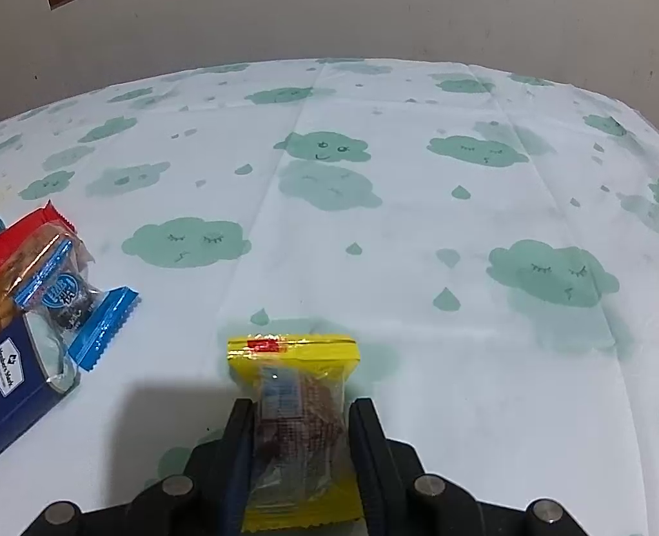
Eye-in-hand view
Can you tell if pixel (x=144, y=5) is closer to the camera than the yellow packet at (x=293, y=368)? no
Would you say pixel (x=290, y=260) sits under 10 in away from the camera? yes
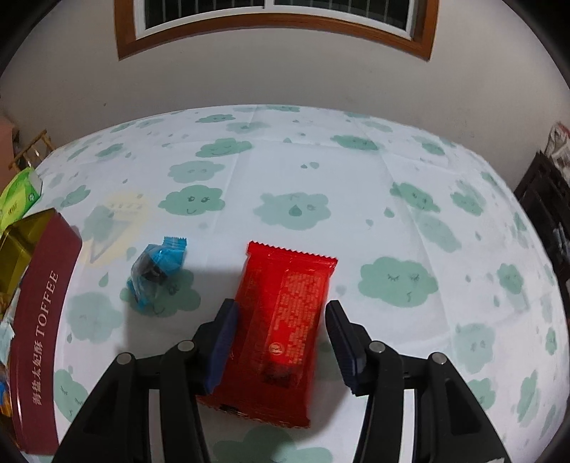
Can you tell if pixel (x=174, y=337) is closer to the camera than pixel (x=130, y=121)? yes
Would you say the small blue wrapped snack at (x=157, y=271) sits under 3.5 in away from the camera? no
